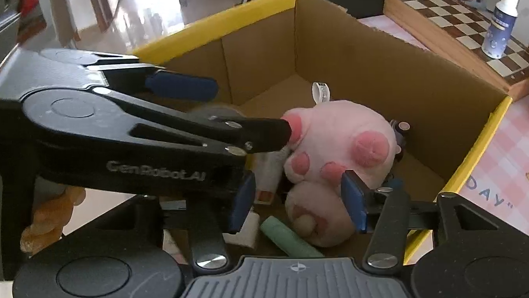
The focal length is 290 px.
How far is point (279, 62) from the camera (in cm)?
33.2
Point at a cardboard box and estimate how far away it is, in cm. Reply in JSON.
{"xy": [264, 49], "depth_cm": 30.4}
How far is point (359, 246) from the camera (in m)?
0.204
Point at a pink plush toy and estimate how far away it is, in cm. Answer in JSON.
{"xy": [336, 137], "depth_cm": 17.8}
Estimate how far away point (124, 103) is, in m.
0.090
